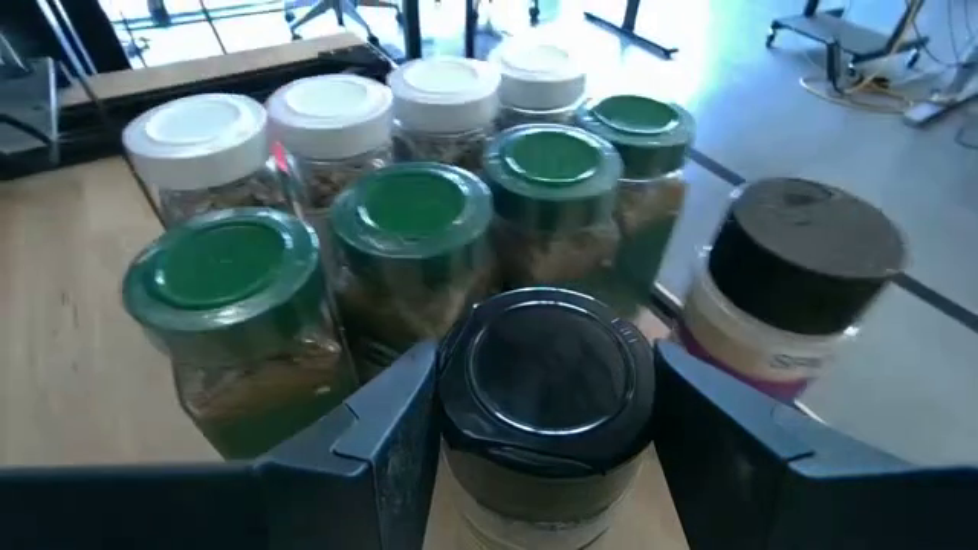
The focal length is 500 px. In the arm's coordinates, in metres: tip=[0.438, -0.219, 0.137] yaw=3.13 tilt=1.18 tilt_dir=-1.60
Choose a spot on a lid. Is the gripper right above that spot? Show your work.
Lid: pixel (546, 306)
Going straight down, the gripper lands at: (546, 363)
Offset right in the picture ≈ -0.001 m
Offset up in the picture ≈ 0.004 m
Picture right, in the arm's axes = (cos(yaw), sin(yaw)) = (cos(3.13), sin(3.13)) = (-1.000, 0.012)
Picture up, in the arm's axes = (-sin(yaw), cos(yaw)) = (-0.012, -1.000)
Move = offset right × picture right + offset up × picture up = -0.001 × (-1.000, 0.012) + 0.004 × (-0.012, -1.000) = (0.001, -0.004) m
Target = tip + move = (0.438, -0.219) + (0.001, -0.004) = (0.439, -0.223) m
Distance to move = √(0.001² + (-0.004)²) = 0.004 m
Lined up (within 0.02 m)? 0.004 < 0.02, so yes
